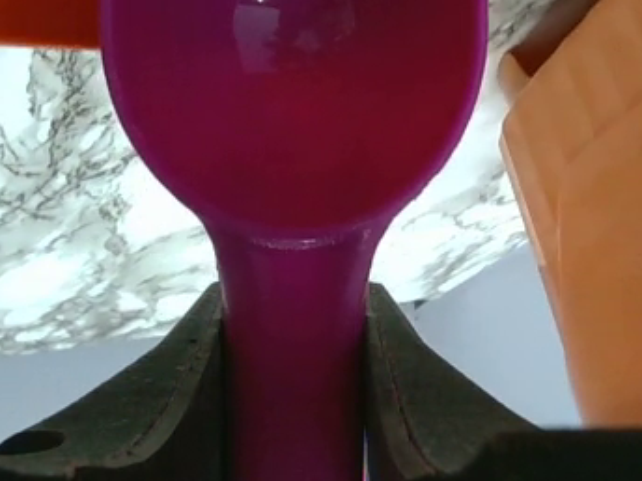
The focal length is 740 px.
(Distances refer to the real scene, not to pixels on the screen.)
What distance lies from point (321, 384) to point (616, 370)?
0.510ft

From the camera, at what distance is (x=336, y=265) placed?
10.8 cm

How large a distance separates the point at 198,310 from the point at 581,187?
0.538 ft

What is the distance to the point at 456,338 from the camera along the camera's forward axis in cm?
70.0

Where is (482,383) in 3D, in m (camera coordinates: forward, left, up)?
(0.671, -0.146, -0.129)

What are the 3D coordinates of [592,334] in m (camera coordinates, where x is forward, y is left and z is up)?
(0.246, -0.091, -0.031)

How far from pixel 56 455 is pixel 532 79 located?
0.789ft

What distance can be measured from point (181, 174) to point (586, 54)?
0.183m

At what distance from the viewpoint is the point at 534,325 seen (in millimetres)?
611

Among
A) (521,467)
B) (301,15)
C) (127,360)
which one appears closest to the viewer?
(521,467)

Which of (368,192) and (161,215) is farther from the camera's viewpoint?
(161,215)

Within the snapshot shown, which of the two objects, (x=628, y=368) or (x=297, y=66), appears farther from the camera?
(x=628, y=368)

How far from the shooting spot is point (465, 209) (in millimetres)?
472

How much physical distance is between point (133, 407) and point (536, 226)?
22.0cm

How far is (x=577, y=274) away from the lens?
25.2 cm

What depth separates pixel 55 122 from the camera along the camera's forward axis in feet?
0.851

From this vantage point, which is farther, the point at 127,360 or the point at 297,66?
the point at 127,360

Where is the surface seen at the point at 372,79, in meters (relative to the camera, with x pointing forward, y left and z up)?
(0.099, -0.007, 0.022)

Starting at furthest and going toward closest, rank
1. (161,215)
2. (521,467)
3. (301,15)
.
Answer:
(161,215)
(301,15)
(521,467)

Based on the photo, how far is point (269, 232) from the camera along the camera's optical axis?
0.102 meters

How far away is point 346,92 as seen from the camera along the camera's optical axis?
0.099 metres

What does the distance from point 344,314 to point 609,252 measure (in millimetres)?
152

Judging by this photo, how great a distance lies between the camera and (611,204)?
232mm
